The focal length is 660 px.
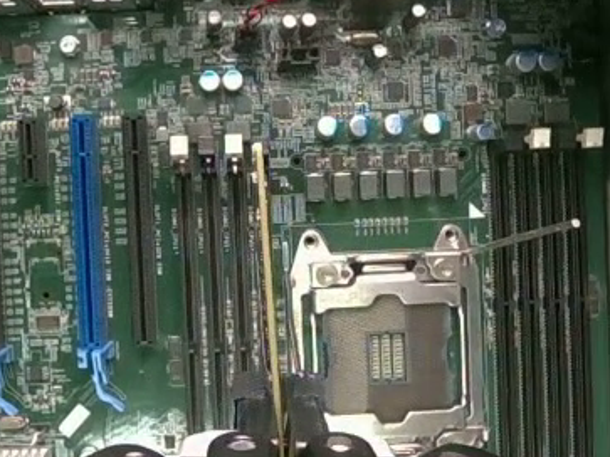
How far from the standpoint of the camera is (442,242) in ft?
0.898

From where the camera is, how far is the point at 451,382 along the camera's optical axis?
276 mm

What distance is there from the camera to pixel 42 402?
0.863 feet

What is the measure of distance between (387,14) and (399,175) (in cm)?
6.5

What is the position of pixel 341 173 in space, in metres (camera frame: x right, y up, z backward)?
(0.014, 0.022, -0.263)

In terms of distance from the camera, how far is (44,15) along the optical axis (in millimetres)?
253

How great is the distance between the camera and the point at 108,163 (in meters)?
0.259

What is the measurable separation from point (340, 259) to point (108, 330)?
0.319 ft

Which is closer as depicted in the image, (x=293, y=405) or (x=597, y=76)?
(x=293, y=405)

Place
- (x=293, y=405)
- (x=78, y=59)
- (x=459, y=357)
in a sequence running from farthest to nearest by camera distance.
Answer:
(x=459, y=357)
(x=78, y=59)
(x=293, y=405)

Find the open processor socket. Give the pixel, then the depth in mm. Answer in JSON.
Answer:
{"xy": [389, 348], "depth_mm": 272}

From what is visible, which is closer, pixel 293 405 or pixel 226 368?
pixel 293 405

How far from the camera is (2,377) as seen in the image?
0.253 meters

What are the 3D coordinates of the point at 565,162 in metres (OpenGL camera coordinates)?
(0.104, 0.027, -0.273)

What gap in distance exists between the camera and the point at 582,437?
0.921 feet

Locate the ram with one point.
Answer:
[269,281]

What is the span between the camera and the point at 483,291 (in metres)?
0.276

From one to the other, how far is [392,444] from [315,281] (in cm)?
7.2

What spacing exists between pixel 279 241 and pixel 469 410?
0.103 m
